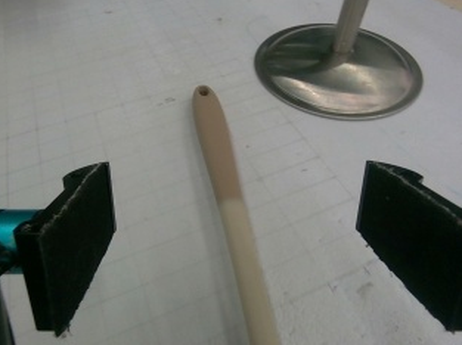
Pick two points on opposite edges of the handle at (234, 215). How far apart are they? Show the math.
True size ≈ 1.6 cm
Edge pixels: (222, 219), (248, 212)
Apparent size = √((248 − 222)² + (219 − 212)²) = 27 px
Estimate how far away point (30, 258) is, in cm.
6.5
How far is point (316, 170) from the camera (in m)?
0.22
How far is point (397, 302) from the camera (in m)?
0.17
